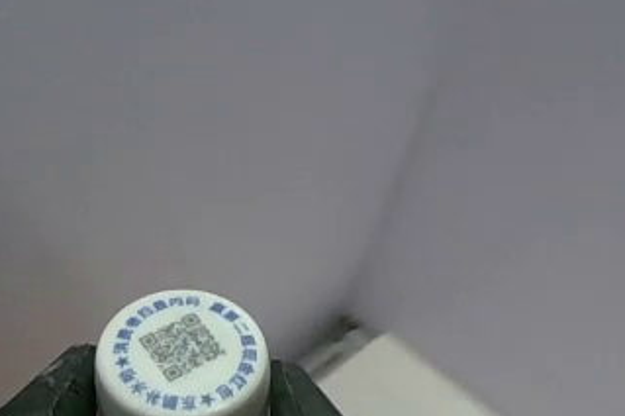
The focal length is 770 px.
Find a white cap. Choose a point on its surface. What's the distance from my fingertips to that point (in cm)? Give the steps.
Where the fingertips would meet: pixel (186, 368), depth ≈ 14.9 cm
White cap: pixel (181, 354), depth ≈ 12.3 cm
Ahead = object depth - fingertip depth = 12.3 - 14.9 = -2.6 cm
Right of the fingertips ≈ 0.0 cm
Down from the fingertips ≈ -0.5 cm
Distance = √(ahead² + right² + down²) = √((-2.6)² + 0.0² + (-0.5)²) = 2.6 cm
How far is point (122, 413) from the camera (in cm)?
11.7
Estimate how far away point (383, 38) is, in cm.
58.2
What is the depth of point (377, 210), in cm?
77.0
